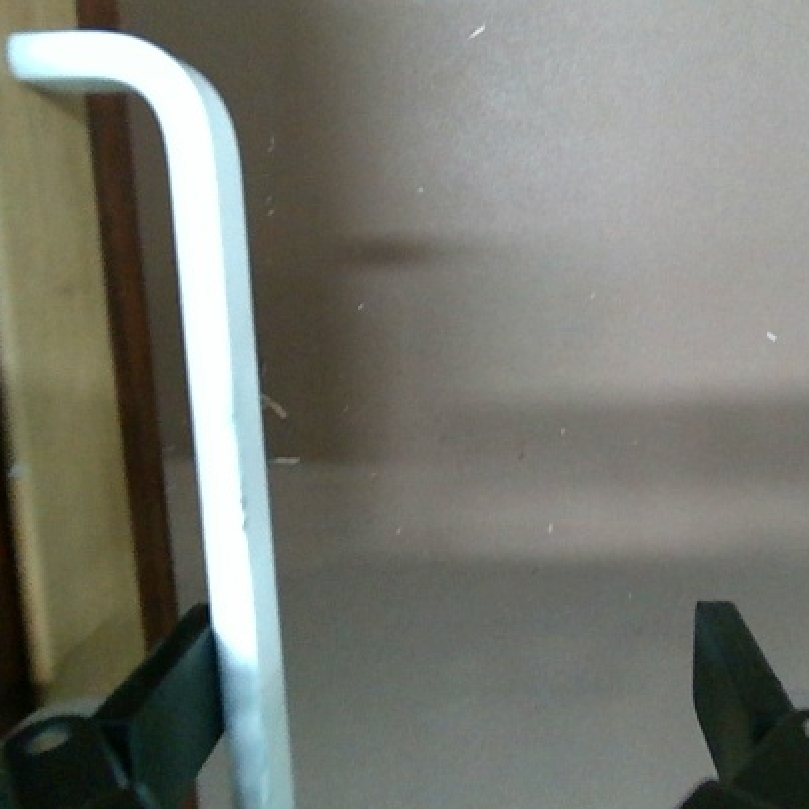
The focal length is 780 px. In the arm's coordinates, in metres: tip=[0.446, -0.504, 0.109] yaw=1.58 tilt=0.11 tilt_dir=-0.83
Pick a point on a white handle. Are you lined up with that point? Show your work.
White handle: pixel (226, 430)
Where the gripper would land: (516, 461)
Error right in the image: about -0.036 m
Error up in the image: about 0.052 m
Image right, in the arm's axes = (cos(yaw), sin(yaw)) = (cos(1.58), sin(1.58)) = (-0.009, 1.000)
Image up, in the arm's axes = (-sin(yaw), cos(yaw)) = (-1.000, -0.009)
Move = error right * image right + error up * image up = -0.036 * (-0.009, 1.000) + 0.052 * (-1.000, -0.009) = (-0.052, -0.036) m
New position = tip + move = (0.446, -0.504) + (-0.052, -0.036) = (0.394, -0.540) m
Distance to move = sqrt((-0.052)^2 + (-0.036)^2) = 0.063 m
Lined up (within 0.02 m)? 0.063 >= 0.02, so no
